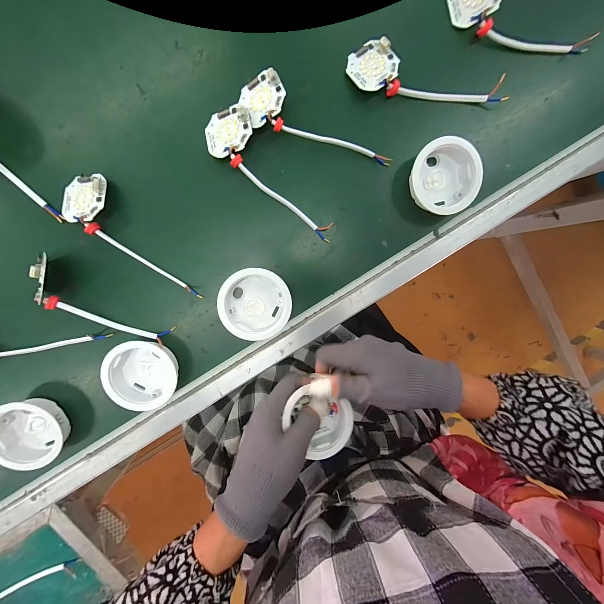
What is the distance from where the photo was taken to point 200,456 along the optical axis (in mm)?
396

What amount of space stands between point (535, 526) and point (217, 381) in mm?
293

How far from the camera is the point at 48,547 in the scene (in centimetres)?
31.2

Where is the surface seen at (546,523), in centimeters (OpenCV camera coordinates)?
(18.1, 16.4, 19.2)

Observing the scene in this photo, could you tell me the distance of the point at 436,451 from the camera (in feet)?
0.977

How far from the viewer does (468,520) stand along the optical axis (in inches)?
7.10

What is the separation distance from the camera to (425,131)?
276 millimetres

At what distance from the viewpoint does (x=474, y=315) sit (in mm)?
1105

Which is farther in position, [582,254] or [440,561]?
[582,254]

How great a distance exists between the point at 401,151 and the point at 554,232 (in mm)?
1389

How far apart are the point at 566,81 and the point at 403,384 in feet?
1.231

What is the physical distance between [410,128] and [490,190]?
0.113m

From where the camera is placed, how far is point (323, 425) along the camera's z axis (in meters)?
0.283

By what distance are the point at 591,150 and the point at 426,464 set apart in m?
0.386

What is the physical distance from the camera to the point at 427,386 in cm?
22.9

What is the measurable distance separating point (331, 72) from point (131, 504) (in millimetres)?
644

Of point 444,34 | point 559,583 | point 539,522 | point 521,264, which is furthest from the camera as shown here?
point 521,264

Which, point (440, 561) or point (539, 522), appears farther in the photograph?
point (539, 522)

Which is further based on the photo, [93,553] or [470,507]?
[93,553]

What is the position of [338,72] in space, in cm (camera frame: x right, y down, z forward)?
(3.7, -23.3, 26.2)

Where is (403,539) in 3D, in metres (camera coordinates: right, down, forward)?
(0.067, 0.158, 0.172)

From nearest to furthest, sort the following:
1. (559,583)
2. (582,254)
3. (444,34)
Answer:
(559,583), (444,34), (582,254)

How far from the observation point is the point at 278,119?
0.246 metres
